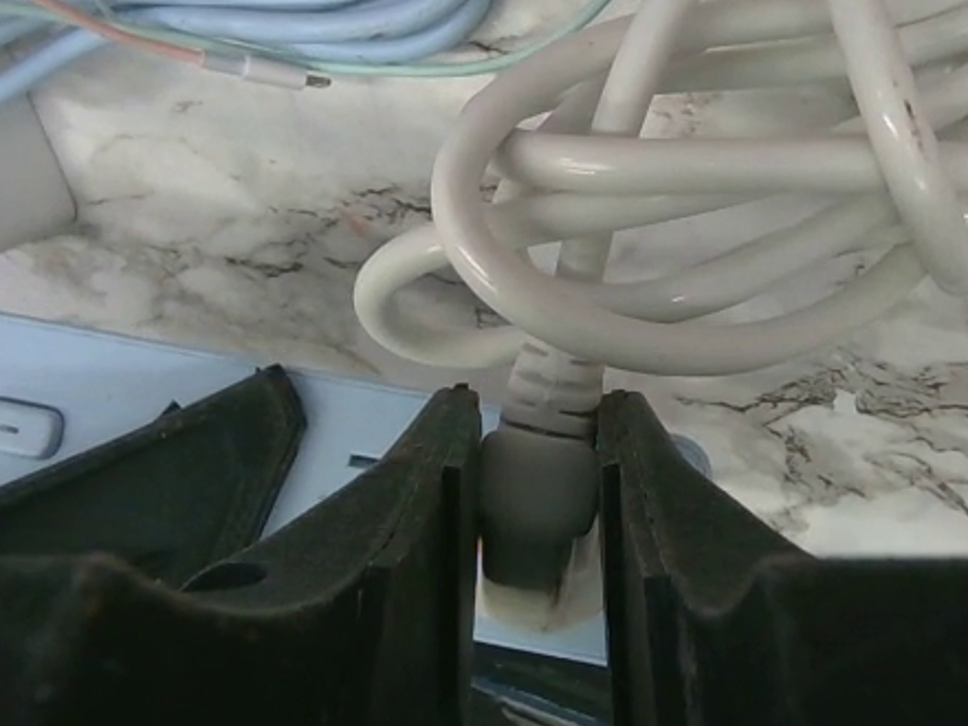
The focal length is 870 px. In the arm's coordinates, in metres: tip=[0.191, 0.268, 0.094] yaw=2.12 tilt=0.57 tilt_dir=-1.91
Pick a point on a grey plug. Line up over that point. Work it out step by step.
Grey plug: at (533, 531)
Going straight down, the gripper lands at: (676, 245)
Offset right in the image ≈ 0.008 m (measured in the arm's xy plane; from this camera angle, the point appears left of the landing spot)
Offset up in the image ≈ -0.008 m
Image right, in the arm's axes = (cos(yaw), sin(yaw)) = (cos(2.12), sin(2.12)) = (-0.522, 0.853)
Image up, in the arm's axes = (-sin(yaw), cos(yaw)) = (-0.853, -0.522)
Move = offset right × image right + offset up × image up = 0.008 × (-0.522, 0.853) + (-0.008) × (-0.853, -0.522) = (0.003, 0.011) m
Target = tip + move = (0.191, 0.268) + (0.003, 0.011) = (0.194, 0.279) m
Length of the move = √(0.003² + 0.011²) = 0.011 m
Lined up before moving (within 0.02 m)? 0.011 < 0.02, so yes
